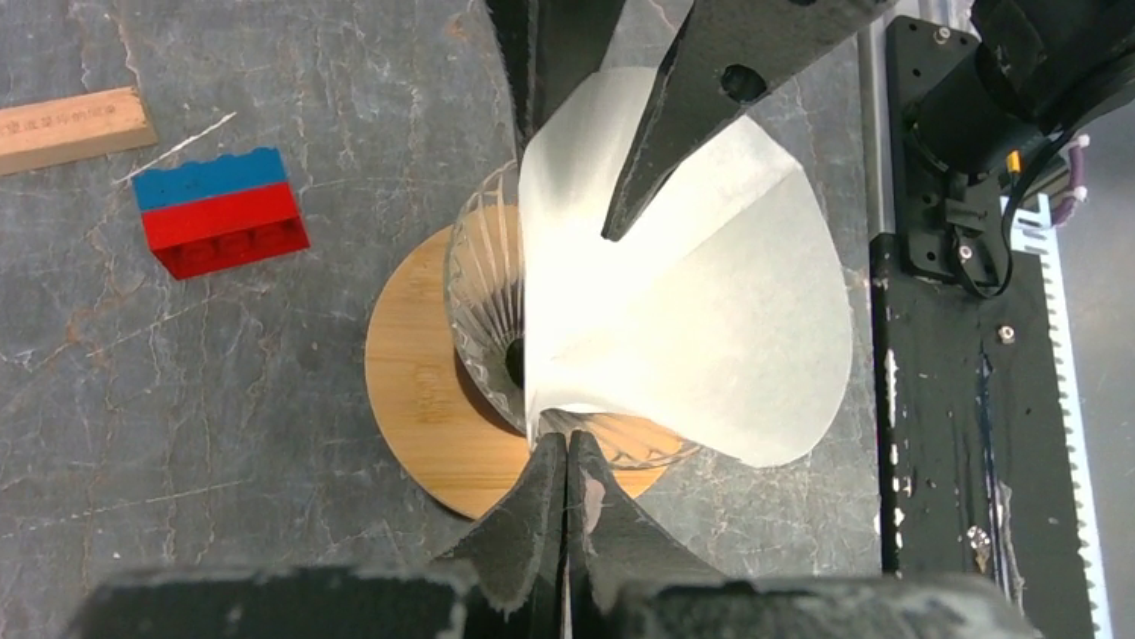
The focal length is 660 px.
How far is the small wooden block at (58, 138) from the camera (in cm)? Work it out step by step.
Physical size ≈ 2.8 cm
Endpoints: (52, 100), (63, 162)
Size in pixels = √((63 - 52)² + (162 - 100)²) = 63 px
Distance from the camera = focal length · physical size / size in pixels = 660 · 2.8 / 63 = 29.3 cm
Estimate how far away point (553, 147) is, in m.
0.16
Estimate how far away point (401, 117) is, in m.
0.36
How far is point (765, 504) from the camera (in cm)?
33.6
